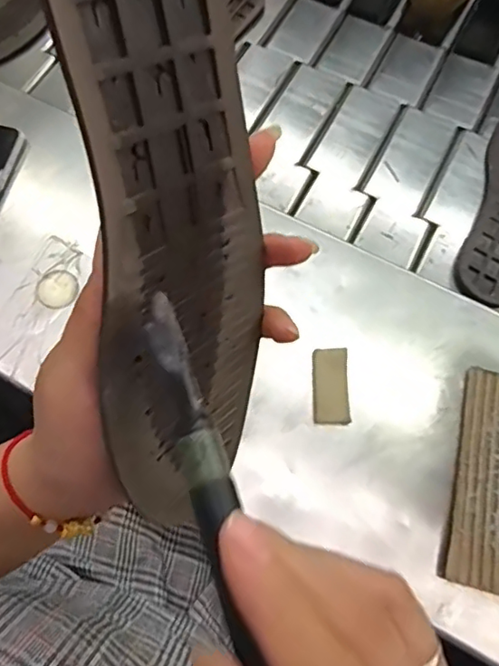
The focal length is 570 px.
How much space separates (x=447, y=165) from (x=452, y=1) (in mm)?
217

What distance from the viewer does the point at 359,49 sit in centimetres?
64.2

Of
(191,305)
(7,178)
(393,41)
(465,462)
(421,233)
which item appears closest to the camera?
(191,305)

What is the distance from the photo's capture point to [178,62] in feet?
0.564

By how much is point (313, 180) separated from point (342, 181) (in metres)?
0.029

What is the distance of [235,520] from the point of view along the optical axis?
0.155 metres

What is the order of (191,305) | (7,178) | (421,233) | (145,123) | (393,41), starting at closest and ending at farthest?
(145,123) < (191,305) < (7,178) < (421,233) < (393,41)

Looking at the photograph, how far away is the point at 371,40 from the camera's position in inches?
25.47

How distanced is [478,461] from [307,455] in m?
0.126

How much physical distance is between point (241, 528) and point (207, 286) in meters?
0.092

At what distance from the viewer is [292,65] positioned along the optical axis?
626mm

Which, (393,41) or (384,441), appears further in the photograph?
(393,41)

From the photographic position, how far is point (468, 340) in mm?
483

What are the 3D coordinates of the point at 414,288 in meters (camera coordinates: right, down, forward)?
(0.140, -0.040, 0.498)

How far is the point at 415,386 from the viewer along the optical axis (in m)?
0.467

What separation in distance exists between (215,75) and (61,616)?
23.9cm

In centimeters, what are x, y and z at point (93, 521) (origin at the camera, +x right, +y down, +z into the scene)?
(-7.1, 8.5, 26.3)

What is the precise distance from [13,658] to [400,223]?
47.7cm

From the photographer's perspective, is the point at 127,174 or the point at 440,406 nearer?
the point at 127,174

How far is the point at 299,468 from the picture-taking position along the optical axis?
44.8cm

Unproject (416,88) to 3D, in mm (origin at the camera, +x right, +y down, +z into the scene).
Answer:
(185, -273, 624)

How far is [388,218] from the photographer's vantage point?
566 millimetres

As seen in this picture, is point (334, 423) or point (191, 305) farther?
point (334, 423)
